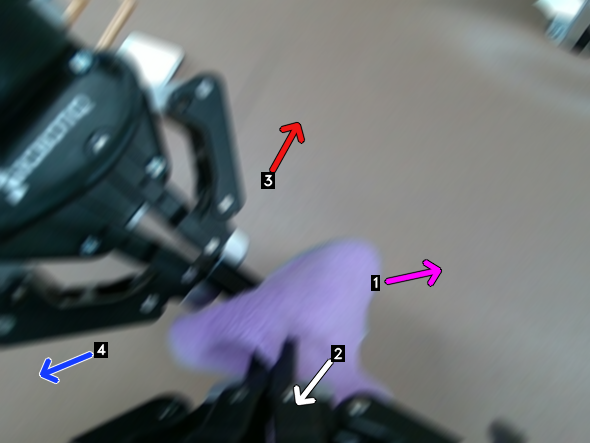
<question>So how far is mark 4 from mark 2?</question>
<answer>54.6 cm</answer>
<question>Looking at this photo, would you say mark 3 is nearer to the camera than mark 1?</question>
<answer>no</answer>
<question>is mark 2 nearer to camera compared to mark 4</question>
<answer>yes</answer>
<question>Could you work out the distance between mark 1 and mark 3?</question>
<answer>25.5 cm</answer>
